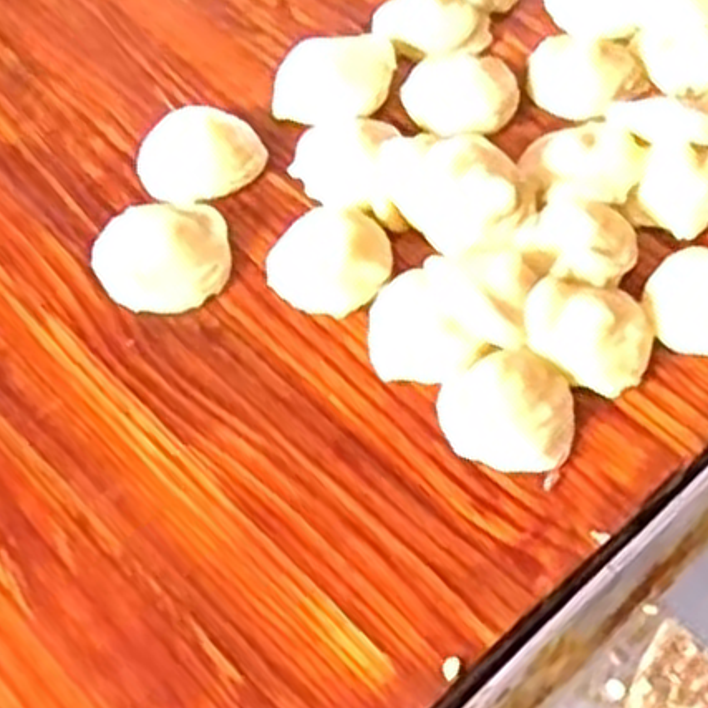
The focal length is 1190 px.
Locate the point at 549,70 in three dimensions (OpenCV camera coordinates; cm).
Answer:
(14.9, -21.5, 90.3)

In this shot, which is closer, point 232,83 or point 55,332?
point 55,332

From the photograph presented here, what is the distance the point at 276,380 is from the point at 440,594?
174mm

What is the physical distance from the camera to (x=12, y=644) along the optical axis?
0.649 m

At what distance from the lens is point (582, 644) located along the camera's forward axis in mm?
663

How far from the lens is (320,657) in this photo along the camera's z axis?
25.21 inches

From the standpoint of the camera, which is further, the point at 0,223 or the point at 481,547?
the point at 0,223

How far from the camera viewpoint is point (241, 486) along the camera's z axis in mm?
699

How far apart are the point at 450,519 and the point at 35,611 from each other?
235mm

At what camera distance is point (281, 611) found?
2.149 ft

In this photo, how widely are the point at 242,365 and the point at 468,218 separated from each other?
0.176 meters

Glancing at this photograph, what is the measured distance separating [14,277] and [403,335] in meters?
0.262

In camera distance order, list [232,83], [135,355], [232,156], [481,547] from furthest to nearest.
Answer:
[232,83] → [232,156] → [135,355] → [481,547]

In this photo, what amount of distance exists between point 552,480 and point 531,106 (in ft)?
1.076

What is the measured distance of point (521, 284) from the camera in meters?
0.745

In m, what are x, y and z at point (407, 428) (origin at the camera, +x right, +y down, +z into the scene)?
(0.032, 0.045, 0.722)

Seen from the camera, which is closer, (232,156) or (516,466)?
(516,466)

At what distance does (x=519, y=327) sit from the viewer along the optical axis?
2.413 ft

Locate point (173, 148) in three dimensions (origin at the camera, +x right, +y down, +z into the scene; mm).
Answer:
(-128, -145, 853)

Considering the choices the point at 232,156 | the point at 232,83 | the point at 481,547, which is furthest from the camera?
the point at 232,83

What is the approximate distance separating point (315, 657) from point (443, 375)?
192 millimetres

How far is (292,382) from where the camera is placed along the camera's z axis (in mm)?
744

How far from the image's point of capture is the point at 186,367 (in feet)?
2.465
